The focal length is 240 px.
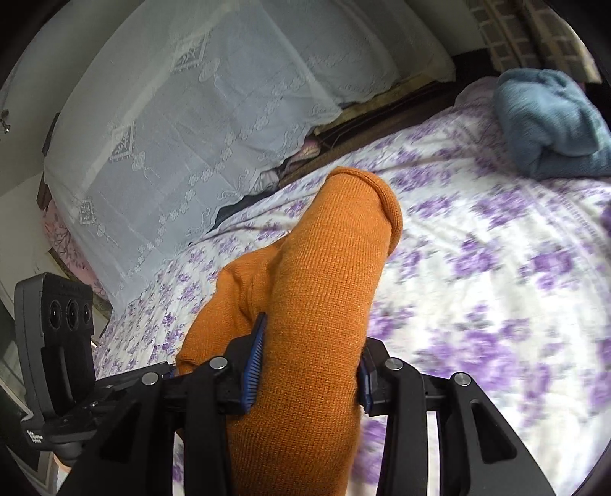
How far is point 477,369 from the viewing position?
0.343 ft

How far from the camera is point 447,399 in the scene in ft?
0.204

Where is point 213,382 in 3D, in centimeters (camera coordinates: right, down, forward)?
(-3.2, 4.2, 6.7)

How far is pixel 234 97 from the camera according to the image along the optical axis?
584mm

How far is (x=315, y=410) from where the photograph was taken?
0.067 meters

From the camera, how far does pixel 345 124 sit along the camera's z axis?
2.041ft

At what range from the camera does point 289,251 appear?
0.107 m

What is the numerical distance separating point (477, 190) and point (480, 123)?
7.09 inches

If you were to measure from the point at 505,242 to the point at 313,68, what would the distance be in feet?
2.153

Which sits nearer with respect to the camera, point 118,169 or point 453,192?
point 453,192

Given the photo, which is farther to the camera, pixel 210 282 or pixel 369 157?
pixel 210 282

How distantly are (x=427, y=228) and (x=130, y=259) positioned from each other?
122.0 cm

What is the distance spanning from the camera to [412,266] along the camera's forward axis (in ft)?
0.670

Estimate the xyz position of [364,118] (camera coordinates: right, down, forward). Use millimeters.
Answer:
(170, -427, 604)

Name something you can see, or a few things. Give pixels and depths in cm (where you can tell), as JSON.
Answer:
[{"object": "white lace cloth", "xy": [214, 115]}, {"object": "orange garment", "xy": [328, 290], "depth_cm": 9.0}]

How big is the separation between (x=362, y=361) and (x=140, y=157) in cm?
102.2

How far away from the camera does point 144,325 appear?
0.521 m

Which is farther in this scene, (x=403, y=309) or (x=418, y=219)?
(x=418, y=219)
